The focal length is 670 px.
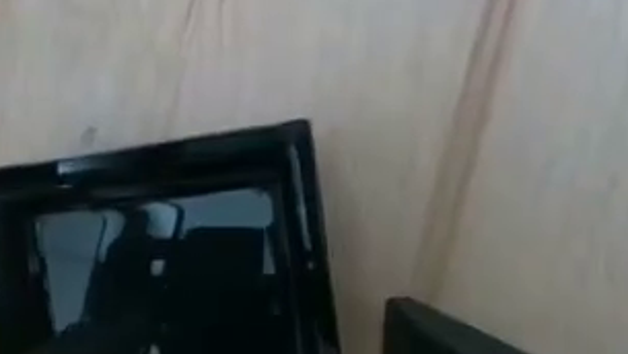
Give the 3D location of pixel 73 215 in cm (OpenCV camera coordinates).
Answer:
(-3.7, 0.6, 9.7)

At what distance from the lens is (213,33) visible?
11.6 centimetres

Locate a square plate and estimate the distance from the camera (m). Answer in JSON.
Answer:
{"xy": [141, 303], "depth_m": 0.097}

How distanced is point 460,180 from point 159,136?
0.169 feet

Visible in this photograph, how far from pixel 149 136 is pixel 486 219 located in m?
0.06

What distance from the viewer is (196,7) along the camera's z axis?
4.59 inches

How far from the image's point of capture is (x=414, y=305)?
0.11 m

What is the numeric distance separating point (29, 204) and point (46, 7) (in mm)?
42

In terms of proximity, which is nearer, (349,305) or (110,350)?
(110,350)

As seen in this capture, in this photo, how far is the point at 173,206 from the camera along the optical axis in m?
0.10

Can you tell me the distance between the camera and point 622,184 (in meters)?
0.11

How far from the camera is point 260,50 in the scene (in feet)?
0.38

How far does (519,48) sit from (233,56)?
46 mm

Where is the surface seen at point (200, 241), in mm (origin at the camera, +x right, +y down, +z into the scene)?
(-17, 9, 96)

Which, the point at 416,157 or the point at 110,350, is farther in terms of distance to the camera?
the point at 416,157

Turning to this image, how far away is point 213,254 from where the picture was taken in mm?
96

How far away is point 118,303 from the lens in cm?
9.7
